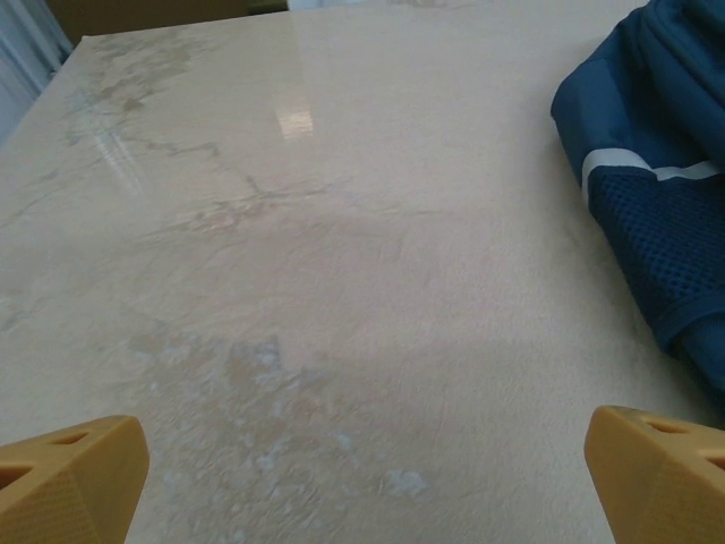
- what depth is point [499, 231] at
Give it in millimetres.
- about 221 millimetres
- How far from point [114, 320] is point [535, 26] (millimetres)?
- about 355 millimetres
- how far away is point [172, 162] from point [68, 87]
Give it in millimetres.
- about 167 millimetres
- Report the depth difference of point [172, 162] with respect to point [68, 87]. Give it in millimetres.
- about -79 millimetres
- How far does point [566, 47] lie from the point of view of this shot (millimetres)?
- about 317 millimetres
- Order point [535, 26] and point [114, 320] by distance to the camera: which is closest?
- point [114, 320]
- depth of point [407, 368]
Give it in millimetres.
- about 182 millimetres
